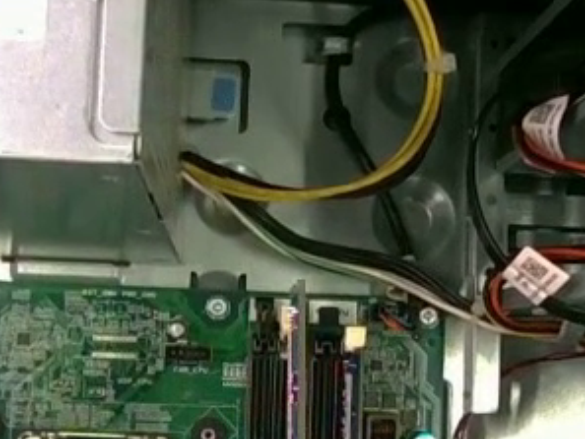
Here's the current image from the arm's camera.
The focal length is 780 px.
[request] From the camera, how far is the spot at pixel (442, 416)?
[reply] It's roughly 10.6 in from the lens.
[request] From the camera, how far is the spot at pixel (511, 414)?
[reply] It's roughly 11.1 in from the lens.
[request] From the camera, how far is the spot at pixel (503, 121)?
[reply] It's roughly 10.7 in from the lens.
